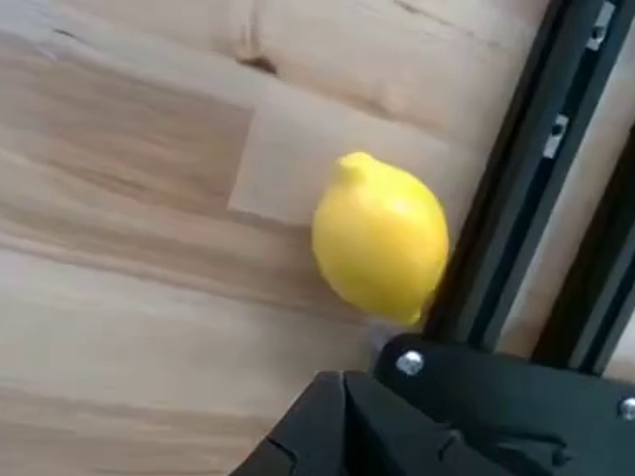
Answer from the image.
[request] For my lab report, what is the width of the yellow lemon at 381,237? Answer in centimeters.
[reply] 5
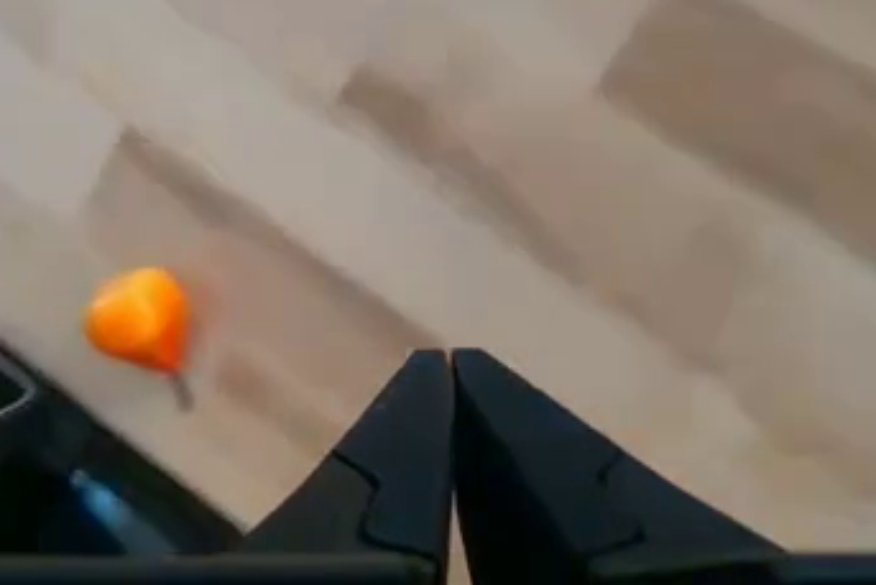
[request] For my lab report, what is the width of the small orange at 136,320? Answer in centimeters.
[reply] 3
